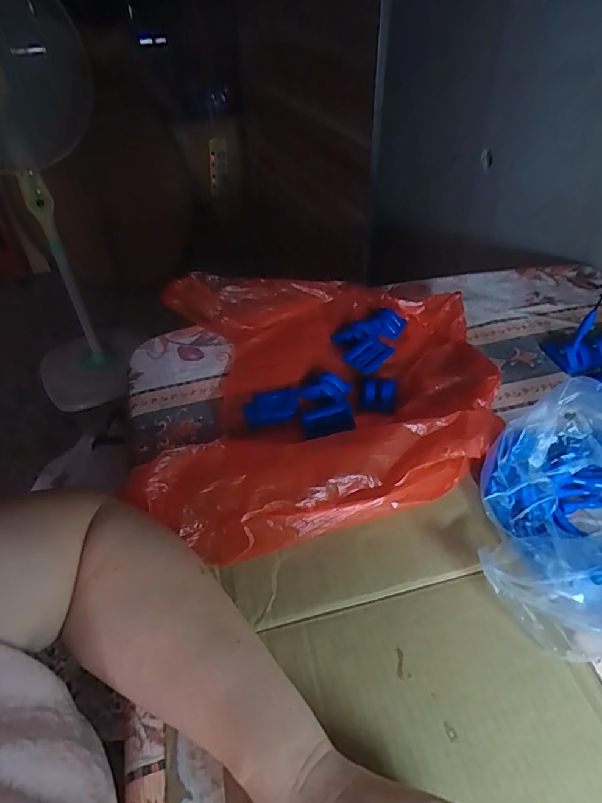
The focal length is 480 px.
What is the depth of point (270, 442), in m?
0.436
